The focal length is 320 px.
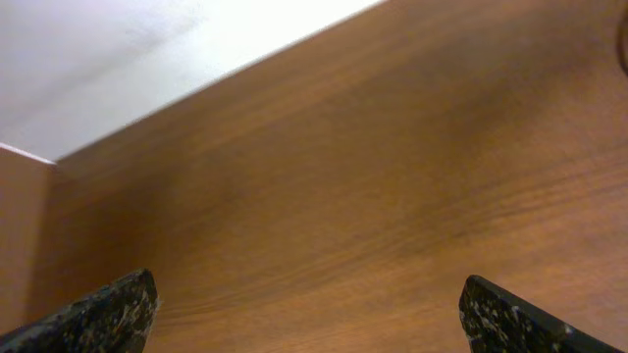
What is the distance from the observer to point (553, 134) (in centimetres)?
37.9

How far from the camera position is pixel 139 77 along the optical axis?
0.581 m

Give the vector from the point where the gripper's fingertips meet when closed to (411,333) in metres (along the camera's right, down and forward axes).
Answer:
(0.109, 0.140, 0.257)

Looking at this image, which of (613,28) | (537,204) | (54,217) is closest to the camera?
(537,204)

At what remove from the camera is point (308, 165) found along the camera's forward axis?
482 millimetres

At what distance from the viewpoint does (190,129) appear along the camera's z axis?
602 millimetres

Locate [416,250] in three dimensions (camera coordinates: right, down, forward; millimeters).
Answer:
(123, 88, 384)

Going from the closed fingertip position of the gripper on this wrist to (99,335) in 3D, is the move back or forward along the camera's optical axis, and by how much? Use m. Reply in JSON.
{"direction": "back", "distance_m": 0.026}

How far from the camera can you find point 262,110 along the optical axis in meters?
0.557

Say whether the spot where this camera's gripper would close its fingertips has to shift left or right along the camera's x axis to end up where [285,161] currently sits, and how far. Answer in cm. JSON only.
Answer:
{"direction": "left", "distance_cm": 4.5}

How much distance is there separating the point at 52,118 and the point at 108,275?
333mm

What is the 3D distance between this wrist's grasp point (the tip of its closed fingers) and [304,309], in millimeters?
336

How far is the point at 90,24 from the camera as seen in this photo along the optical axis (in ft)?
1.565

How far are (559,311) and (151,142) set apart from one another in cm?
67.9

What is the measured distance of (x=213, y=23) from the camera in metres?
0.522

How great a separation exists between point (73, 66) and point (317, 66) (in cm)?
41.1

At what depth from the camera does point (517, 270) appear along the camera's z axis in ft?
1.116

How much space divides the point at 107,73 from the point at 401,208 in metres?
0.548

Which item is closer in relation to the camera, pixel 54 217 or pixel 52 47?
pixel 52 47

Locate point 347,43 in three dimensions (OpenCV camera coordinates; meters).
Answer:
(0.057, -0.231, 0.547)

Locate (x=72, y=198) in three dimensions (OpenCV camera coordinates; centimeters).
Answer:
(-50.0, 4.3, 65.0)

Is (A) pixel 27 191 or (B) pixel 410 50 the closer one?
(B) pixel 410 50

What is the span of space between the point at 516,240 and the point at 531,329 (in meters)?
0.335

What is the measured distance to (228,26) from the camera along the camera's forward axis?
53.3 centimetres

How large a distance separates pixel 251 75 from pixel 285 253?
0.344 meters

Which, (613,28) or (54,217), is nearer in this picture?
(613,28)

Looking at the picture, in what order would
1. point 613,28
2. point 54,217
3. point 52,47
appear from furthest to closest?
point 54,217 > point 52,47 > point 613,28
